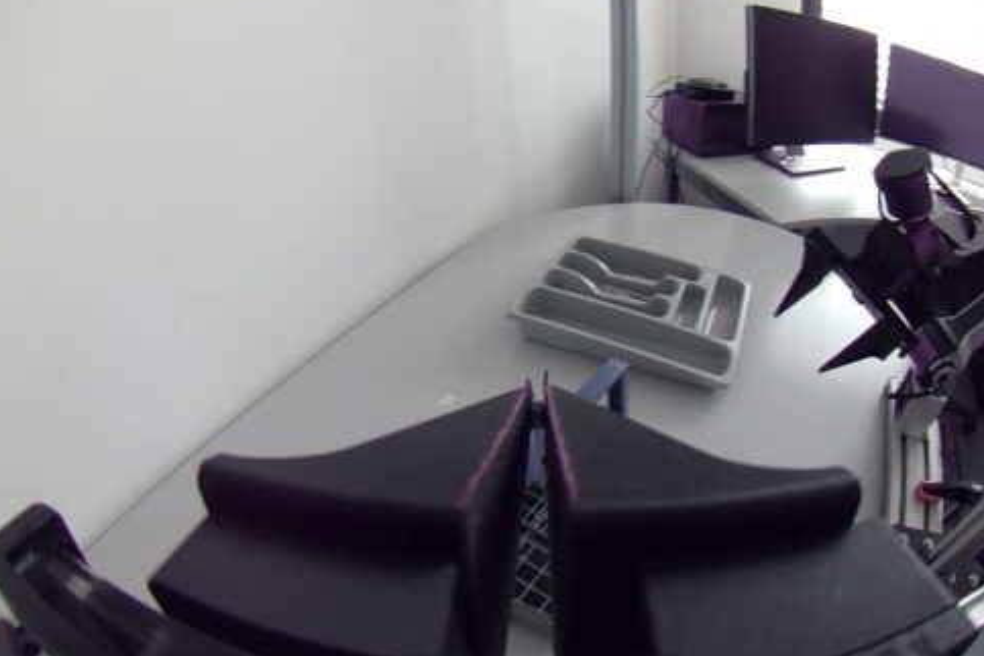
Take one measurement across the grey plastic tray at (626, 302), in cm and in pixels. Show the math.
Actual span ≈ 35.8 cm
Edge pixels: (539, 281), (737, 335)
Span in pixels = √((737 − 539)² + (335 − 281)²) = 205 px
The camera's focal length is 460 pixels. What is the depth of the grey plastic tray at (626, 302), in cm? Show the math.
Distance from the camera = focal length × actual span / span in pixels = 460 × 35.8 / 205 = 80.3 cm
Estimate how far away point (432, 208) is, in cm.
93.3
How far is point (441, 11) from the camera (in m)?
0.786
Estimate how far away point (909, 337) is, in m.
0.330
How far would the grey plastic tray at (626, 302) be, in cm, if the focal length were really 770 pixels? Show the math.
Distance from the camera = focal length × actual span / span in pixels = 770 × 35.8 / 205 = 134.5 cm
